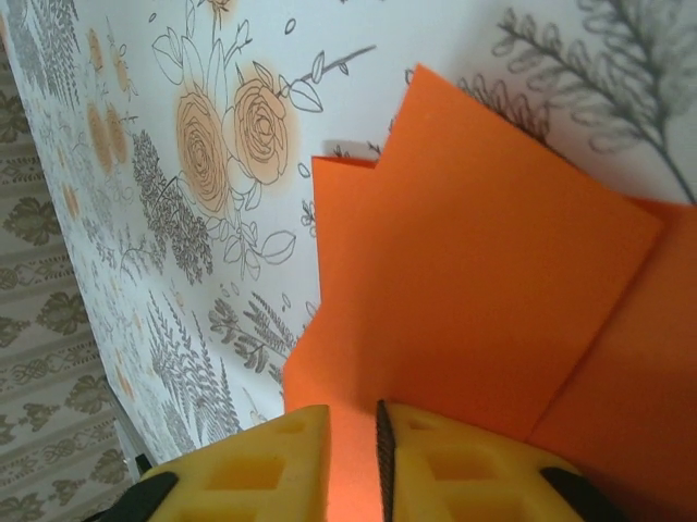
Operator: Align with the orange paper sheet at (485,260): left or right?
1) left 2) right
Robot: 2)
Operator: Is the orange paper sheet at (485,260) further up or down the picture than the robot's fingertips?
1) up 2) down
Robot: 1)
